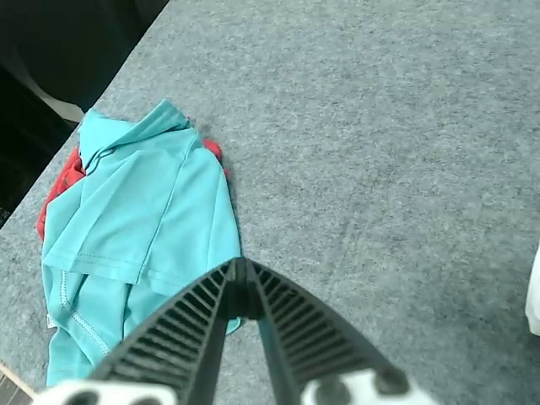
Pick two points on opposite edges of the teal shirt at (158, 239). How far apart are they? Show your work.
Physical size ≈ 17.5 cm
Edge pixels: (42, 247), (239, 234)
Size in the image = √((239 − 42)² + (247 − 234)²) = 197 px
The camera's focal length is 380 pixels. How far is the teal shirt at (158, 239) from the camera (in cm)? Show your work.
Depth = focal length × physical size ÷ size in the image = 380 × 17.5 ÷ 197 = 33.8 cm
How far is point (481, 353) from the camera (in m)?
0.26
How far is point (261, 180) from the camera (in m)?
0.37
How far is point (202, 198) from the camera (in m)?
0.36
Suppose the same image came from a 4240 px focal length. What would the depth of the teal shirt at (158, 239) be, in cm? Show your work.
Depth = focal length × physical size ÷ size in the image = 4240 × 17.5 ÷ 197 = 376.6 cm
